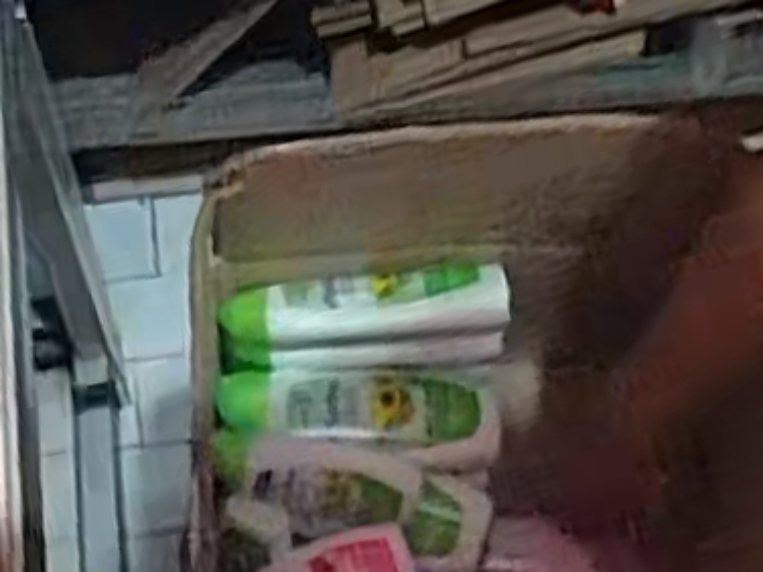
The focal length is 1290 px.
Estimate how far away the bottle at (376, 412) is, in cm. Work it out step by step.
Edge pixels: (215, 419), (503, 421)
Real span ≈ 17.5 cm
Span in pixels = √((503 − 215)² + (421 − 419)²) = 288 px
Distance = focal length × real span / span in pixels = 1290 × 17.5 / 288 = 78.4 cm
